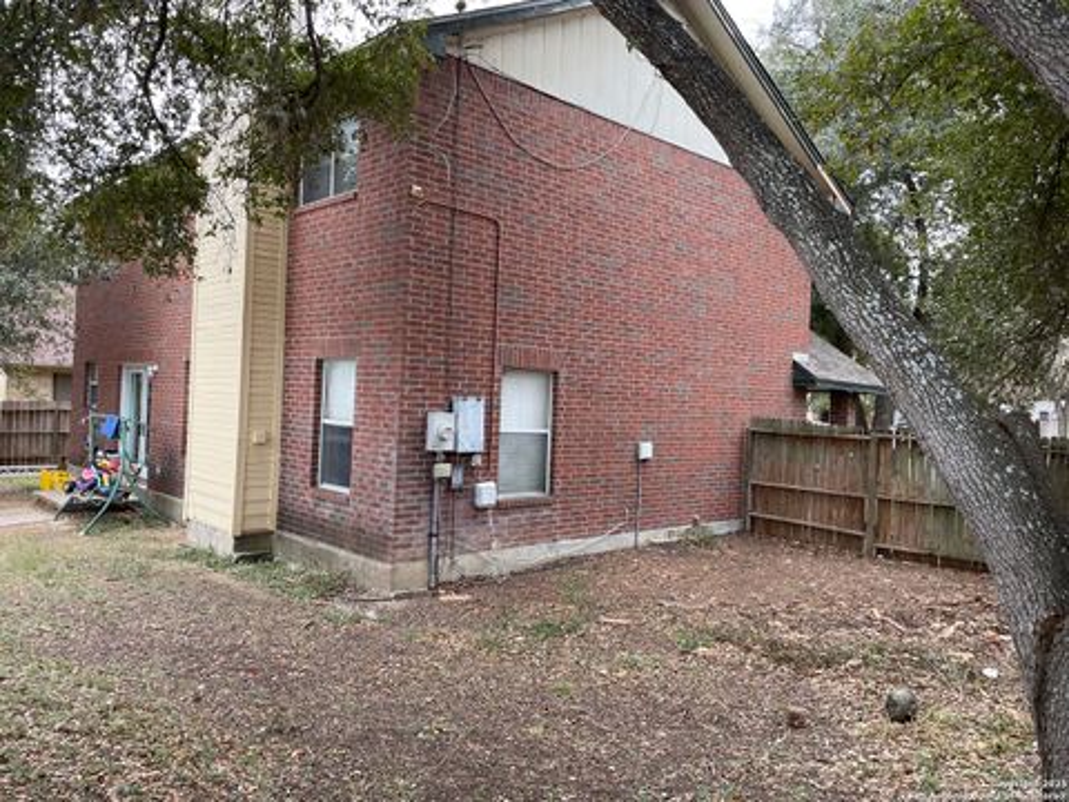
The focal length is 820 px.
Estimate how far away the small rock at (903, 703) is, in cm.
529.7
